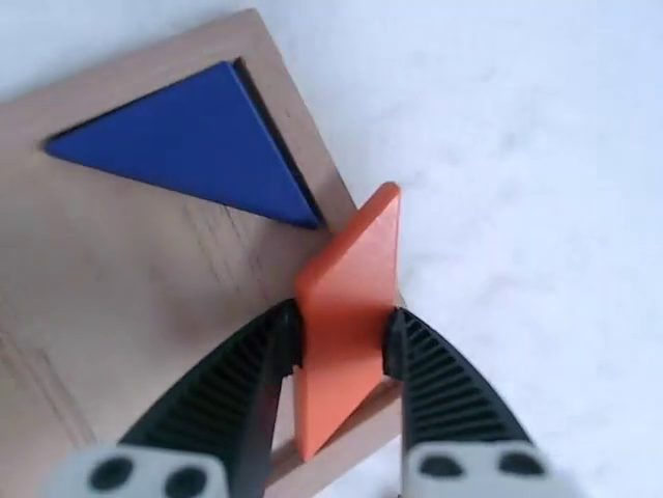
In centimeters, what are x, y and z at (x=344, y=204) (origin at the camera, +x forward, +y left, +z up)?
(12.7, -0.1, 1.2)

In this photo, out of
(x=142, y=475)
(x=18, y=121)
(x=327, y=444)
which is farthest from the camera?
(x=327, y=444)

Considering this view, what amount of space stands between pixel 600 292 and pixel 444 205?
0.223ft

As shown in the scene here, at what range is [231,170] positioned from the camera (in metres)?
0.12

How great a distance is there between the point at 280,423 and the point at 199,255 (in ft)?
0.17

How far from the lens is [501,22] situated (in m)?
0.15

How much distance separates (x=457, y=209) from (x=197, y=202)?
7.7 centimetres

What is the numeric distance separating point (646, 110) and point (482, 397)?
138 mm

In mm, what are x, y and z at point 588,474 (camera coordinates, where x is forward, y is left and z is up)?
(165, -88, -79)

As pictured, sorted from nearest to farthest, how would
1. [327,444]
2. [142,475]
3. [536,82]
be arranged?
[142,475], [327,444], [536,82]

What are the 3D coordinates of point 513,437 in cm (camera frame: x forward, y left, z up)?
(8.2, -3.0, -3.3)

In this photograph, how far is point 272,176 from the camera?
0.395 feet

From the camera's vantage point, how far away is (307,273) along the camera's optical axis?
0.399 feet

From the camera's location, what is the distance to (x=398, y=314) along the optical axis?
121 millimetres

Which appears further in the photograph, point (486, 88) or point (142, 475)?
point (486, 88)

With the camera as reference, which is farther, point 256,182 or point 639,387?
point 639,387

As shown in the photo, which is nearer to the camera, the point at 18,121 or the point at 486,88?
the point at 18,121

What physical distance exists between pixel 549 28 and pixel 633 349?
0.12m

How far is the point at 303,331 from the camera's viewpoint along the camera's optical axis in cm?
12.1

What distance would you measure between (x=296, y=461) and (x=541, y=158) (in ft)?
0.40

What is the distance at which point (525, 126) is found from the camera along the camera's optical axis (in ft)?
0.50

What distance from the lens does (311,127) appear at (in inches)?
4.83

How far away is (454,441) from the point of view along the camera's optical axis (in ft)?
0.27
